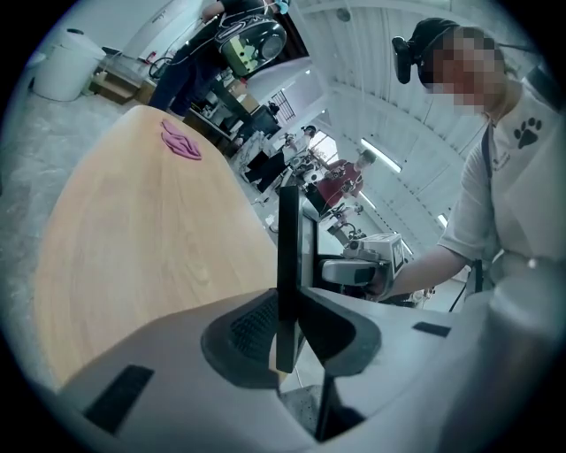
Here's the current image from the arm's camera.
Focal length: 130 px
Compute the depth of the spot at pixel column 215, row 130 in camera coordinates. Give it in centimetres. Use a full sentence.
Seen from the camera, the spot at pixel column 215, row 130 lies at a depth of 157.1cm.
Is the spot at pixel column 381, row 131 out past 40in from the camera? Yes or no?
yes
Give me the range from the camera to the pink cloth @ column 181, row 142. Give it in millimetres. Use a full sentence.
The range from the camera to the pink cloth @ column 181, row 142 is 330mm.
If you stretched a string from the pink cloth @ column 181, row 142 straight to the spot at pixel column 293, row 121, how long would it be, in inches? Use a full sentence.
The distance separating the pink cloth @ column 181, row 142 and the spot at pixel column 293, row 121 is roughly 121.7in.
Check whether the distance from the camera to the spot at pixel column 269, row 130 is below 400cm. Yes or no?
yes
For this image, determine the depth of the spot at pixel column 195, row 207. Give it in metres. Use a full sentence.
Relative to the camera, the spot at pixel column 195, row 207 sits at a depth of 0.256m.
